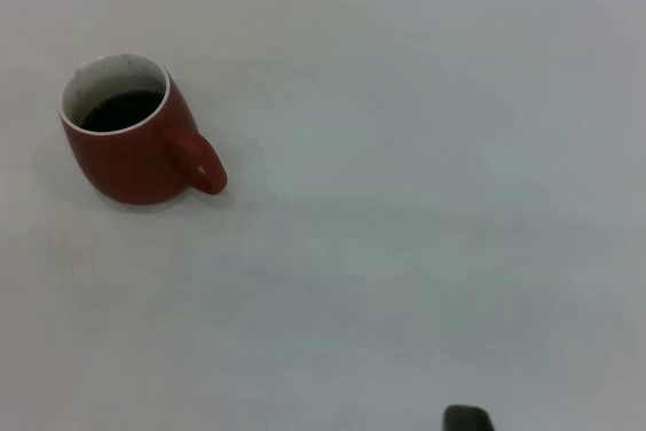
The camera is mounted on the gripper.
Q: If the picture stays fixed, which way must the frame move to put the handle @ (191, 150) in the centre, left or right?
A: Left.
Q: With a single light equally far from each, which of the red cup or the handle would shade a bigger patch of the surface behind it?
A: The red cup.
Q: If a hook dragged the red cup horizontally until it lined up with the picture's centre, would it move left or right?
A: Right.
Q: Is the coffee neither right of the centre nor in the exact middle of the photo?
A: Yes.
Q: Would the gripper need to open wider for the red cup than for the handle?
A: Yes.
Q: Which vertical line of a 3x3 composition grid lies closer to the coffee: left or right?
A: Left.
